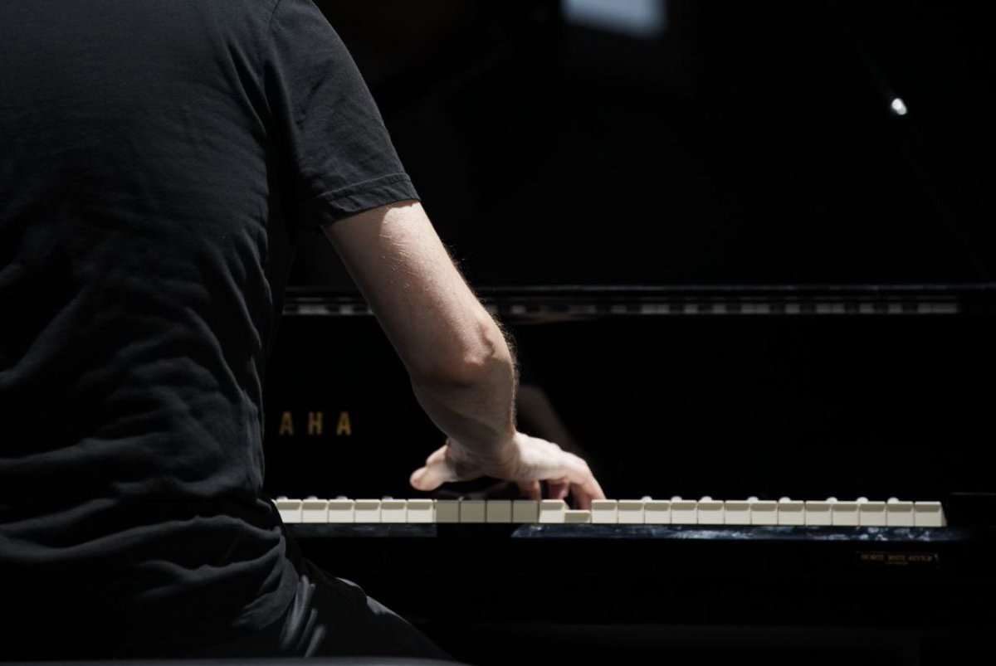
From the camera's viewpoint, the farther of the point at (206, 478) and the piano keyboard is the piano keyboard.
In camera coordinates, the point at (290, 413) has a depth of 1.63 metres.
Looking through the camera, the point at (705, 221) is about 1.71 metres away.
The camera sees the point at (20, 415) at a depth of 1.01 metres.
As the crow flies, the point at (20, 415) to the point at (206, 478) is 0.12 metres.
The real-world distance between the piano keyboard at (612, 512) and the point at (290, 413) is approximately 0.40 metres.
